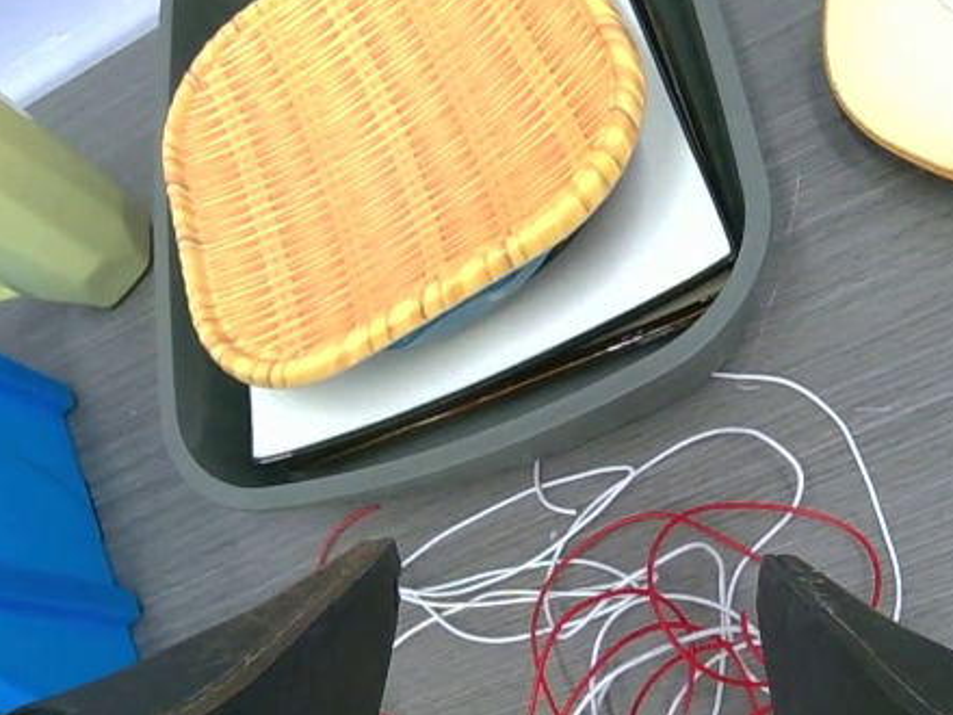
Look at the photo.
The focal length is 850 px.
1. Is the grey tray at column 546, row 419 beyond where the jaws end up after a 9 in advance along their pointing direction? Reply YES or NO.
NO
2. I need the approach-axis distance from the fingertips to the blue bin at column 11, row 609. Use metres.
About 0.09 m
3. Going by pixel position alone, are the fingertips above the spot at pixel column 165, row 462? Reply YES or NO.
NO
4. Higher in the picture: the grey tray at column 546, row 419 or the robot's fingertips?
The grey tray at column 546, row 419
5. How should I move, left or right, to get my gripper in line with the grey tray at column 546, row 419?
Left
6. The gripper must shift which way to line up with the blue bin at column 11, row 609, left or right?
Left
